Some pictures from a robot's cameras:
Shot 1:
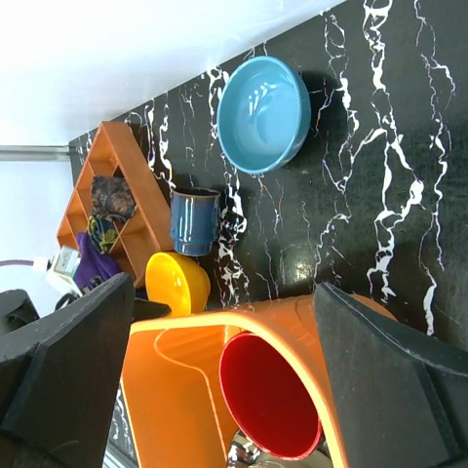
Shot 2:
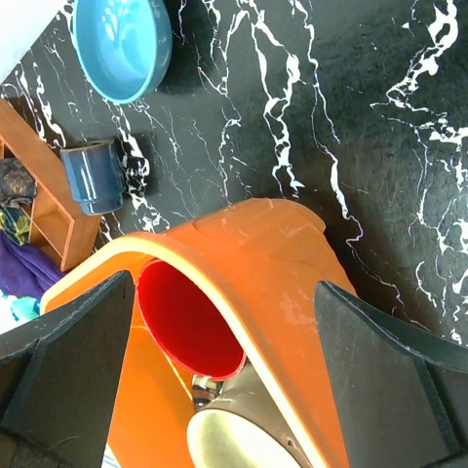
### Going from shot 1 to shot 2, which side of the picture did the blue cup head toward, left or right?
left

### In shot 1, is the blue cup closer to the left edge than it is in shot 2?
no

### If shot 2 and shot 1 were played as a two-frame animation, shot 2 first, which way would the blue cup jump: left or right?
right

